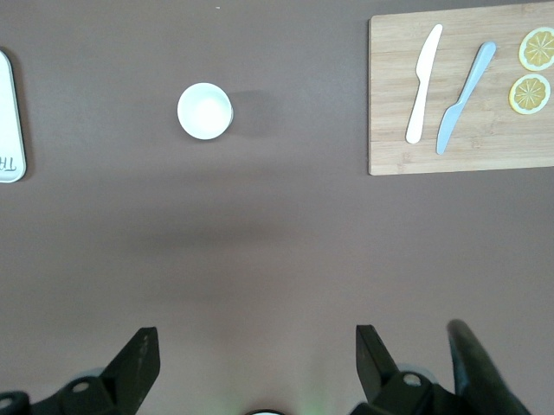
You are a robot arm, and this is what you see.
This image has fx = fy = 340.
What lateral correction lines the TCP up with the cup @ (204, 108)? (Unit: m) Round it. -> 0.09 meters to the left
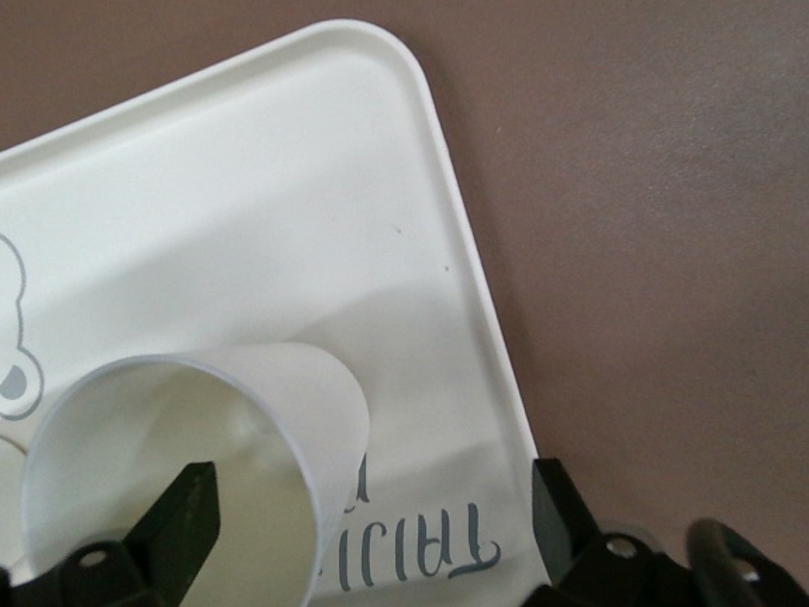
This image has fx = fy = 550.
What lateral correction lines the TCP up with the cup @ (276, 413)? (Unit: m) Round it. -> 0.02 meters to the left
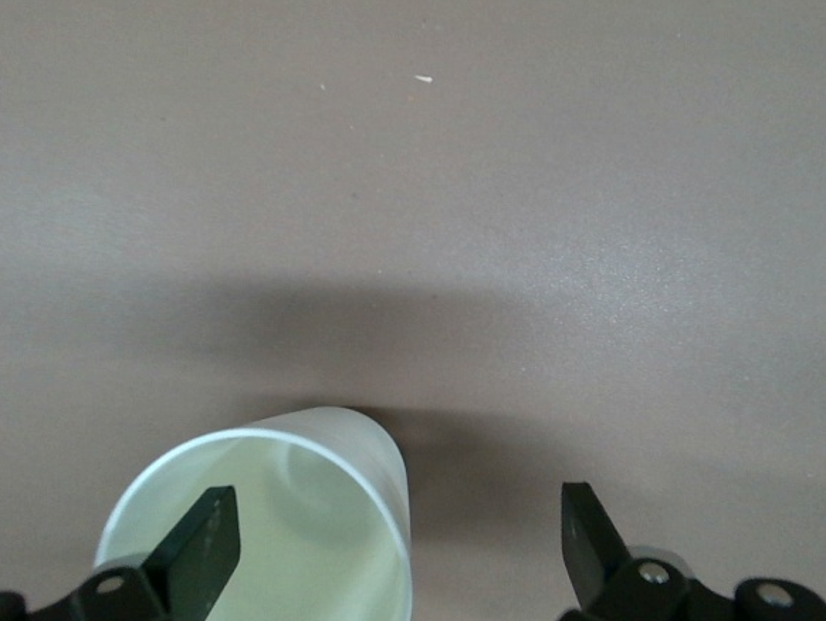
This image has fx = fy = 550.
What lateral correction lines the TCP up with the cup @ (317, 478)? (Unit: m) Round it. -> 0.03 meters to the left
